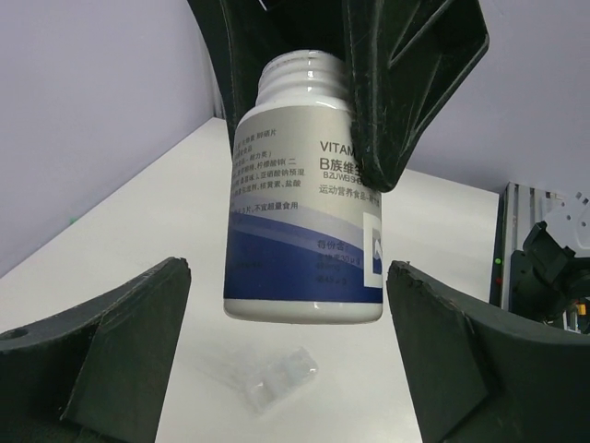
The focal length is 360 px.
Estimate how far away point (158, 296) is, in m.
0.116
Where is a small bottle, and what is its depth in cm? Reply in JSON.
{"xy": [304, 256], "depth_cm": 9.5}
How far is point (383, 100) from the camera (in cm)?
10.4
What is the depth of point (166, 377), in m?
0.124
